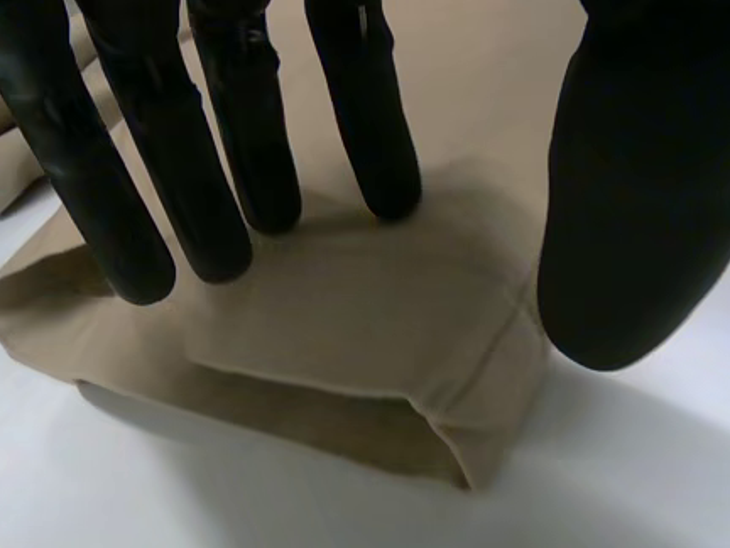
Prompt: is pixel (87,443) closer than 10 centimetres to the camera
Response: Nope

Prompt: Give the depth of pixel (560,471) relative to the camera. A rough figure will do. Say it as you would aloud.
Response: Fourteen centimetres

Prompt: Along the viewing direction, how far away is pixel (193,520)? A rough figure will do. Say it as you would aloud.
Response: Sixteen centimetres

Prompt: distance camera pixel (590,479)
A rough figure will do. Say it as you would aloud.
Response: Fourteen centimetres

Prompt: does pixel (252,482) sit closer to the lens than pixel (73,374) does
Response: Yep

Prompt: Depth of pixel (729,357) from the viewer? A rough figure will do. Say it as you would aloud.
Response: Fifteen centimetres

